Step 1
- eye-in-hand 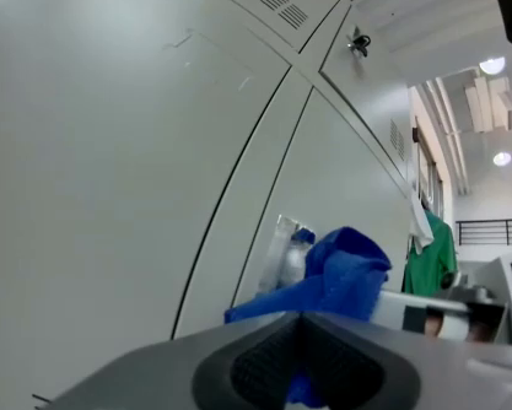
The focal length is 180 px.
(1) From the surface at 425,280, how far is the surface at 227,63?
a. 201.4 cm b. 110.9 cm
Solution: b
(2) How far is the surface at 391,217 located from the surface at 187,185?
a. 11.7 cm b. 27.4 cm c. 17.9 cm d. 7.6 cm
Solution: b
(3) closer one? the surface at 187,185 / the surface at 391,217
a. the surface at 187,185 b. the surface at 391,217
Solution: a
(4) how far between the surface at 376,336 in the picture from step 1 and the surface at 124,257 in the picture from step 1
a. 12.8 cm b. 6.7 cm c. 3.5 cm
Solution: a
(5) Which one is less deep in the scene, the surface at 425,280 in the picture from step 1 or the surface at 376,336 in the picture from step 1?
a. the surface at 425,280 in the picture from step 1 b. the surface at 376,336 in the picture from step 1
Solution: b
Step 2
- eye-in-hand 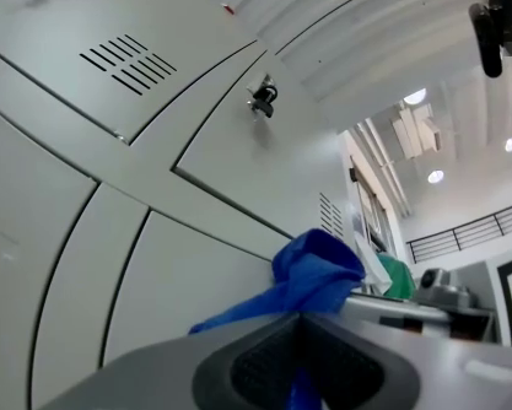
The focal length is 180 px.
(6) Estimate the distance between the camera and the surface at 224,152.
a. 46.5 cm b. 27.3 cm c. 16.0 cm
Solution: c
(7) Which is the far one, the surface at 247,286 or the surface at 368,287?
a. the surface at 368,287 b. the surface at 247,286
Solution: a
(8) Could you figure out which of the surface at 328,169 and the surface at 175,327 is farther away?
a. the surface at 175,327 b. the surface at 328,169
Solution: b
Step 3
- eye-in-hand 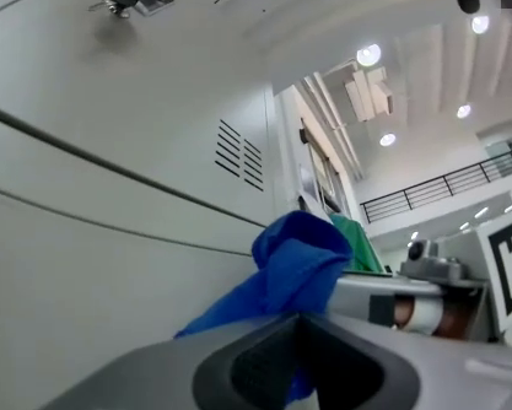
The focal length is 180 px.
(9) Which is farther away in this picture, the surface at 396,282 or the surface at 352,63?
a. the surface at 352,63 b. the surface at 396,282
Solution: a
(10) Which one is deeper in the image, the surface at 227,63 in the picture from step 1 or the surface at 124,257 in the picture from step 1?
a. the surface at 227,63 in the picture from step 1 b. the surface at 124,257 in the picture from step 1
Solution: a
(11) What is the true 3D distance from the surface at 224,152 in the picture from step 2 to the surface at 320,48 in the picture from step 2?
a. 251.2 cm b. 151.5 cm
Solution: b
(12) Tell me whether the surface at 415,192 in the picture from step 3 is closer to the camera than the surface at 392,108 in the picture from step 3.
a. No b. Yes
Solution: a
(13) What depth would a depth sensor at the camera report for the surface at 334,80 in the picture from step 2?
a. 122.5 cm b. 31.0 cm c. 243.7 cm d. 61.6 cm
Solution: a
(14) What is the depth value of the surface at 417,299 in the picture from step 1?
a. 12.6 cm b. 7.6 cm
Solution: b
